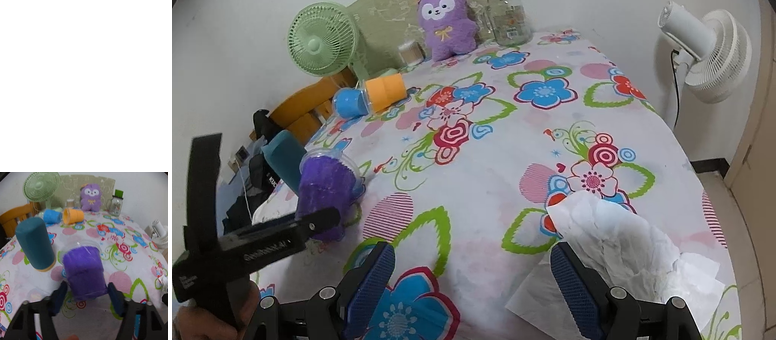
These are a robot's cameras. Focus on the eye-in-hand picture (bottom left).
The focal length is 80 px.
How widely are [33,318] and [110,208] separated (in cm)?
56.6

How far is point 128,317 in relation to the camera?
42 millimetres

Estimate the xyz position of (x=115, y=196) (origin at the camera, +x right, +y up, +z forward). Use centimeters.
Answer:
(18.4, 36.5, 35.1)

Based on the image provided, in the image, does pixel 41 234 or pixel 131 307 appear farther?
pixel 41 234

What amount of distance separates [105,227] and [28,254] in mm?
288

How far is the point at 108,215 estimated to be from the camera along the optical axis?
17.15 inches

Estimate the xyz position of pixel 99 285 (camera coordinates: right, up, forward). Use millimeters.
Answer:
(20, -39, 98)

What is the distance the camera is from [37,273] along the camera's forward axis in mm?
156

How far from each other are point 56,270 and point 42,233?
0.282 ft

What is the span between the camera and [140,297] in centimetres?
12.2

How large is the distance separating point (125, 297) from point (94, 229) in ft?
0.863

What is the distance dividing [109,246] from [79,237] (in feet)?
0.315

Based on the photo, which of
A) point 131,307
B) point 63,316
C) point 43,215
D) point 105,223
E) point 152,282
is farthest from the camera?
point 105,223

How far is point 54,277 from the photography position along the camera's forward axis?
15.3 centimetres

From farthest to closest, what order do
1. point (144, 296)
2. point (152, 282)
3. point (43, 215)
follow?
point (43, 215) > point (152, 282) > point (144, 296)

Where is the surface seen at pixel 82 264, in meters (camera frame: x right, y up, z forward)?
(-0.002, -0.011, 0.102)

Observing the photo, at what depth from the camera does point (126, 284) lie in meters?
0.145

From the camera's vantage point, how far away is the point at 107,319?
9.9 centimetres

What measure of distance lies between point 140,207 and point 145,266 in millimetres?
629

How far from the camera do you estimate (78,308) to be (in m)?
0.115

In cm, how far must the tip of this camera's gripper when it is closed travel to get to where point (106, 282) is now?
4.7

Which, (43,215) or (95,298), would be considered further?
(43,215)

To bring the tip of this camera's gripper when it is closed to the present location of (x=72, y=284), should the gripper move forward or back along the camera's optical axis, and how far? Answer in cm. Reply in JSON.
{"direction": "back", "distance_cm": 2.4}

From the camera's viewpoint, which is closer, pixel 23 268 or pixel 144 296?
pixel 144 296

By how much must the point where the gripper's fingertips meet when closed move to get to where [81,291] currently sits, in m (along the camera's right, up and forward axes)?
(-0.008, -0.001, -0.031)

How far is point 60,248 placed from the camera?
210 mm

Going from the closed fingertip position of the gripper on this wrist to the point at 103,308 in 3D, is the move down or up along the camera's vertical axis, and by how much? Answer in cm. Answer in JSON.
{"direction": "down", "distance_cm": 4.7}
